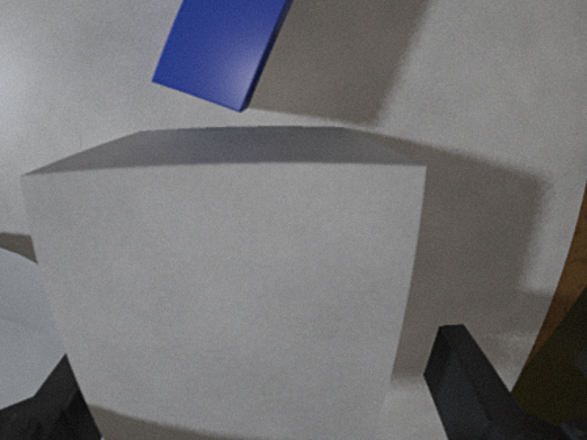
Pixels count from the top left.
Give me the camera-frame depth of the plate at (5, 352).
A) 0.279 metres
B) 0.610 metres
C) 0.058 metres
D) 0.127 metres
D
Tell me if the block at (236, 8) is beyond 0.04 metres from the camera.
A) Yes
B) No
A
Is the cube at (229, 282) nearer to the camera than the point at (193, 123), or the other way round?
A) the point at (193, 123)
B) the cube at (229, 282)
B
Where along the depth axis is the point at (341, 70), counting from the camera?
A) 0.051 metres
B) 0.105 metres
B
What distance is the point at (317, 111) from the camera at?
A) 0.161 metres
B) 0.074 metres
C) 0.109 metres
C
